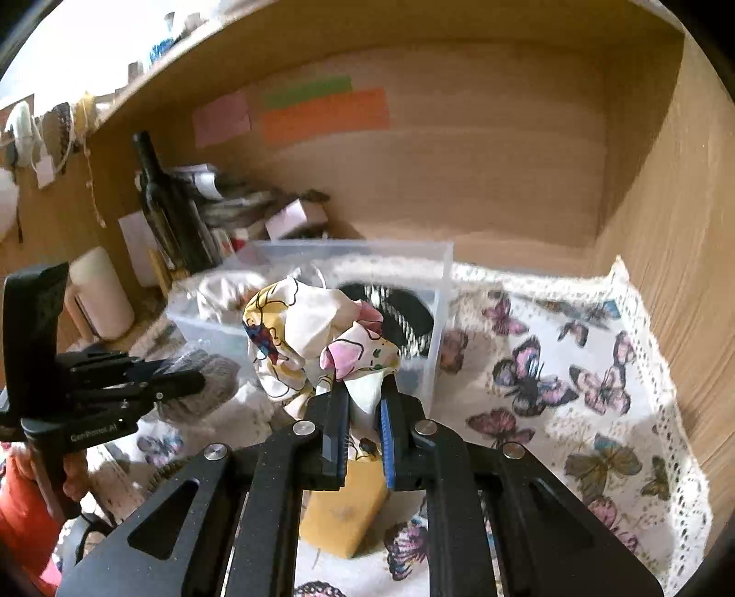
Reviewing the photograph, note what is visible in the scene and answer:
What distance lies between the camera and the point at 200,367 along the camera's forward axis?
7.19 inches

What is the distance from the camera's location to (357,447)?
101 millimetres

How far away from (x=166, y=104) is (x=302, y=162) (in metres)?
0.331

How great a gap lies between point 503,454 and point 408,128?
392 mm

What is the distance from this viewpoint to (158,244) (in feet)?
1.125

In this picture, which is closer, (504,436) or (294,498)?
(294,498)

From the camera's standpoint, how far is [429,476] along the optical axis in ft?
0.207

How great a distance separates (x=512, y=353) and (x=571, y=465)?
0.398 feet

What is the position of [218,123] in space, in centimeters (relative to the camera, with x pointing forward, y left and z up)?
(39.8, 26.2, 33.6)

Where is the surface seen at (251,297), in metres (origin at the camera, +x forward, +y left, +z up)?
(0.244, 0.099, 0.006)

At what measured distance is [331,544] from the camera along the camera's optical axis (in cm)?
11.2

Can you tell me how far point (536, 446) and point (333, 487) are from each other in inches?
6.73

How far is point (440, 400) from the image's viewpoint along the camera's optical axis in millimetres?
214

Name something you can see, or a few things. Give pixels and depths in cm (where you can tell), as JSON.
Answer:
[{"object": "butterfly tablecloth", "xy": [574, 381], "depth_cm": 18.8}, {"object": "floral cloth", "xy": [317, 340], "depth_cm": 9.4}, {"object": "yellow sponge", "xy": [340, 519], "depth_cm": 12.4}, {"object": "dark bottle", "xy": [170, 202], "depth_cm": 32.4}, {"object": "white jar", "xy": [101, 294]}, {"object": "clear plastic box", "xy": [441, 285]}]

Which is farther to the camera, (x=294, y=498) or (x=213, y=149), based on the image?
(x=213, y=149)

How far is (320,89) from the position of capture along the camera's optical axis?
32.8 cm

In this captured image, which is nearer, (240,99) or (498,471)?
(498,471)

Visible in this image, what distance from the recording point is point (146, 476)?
0.156m
